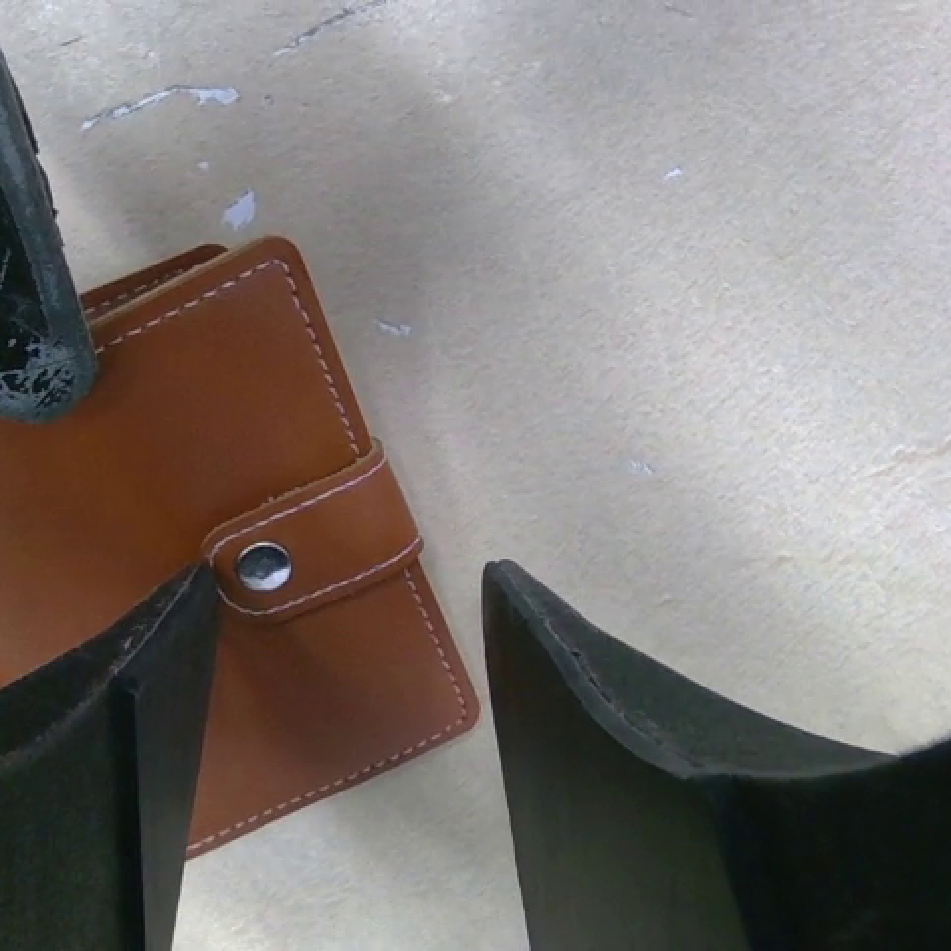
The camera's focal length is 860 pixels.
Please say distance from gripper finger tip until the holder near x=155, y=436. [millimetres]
41
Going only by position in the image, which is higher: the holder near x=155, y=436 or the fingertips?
the holder near x=155, y=436
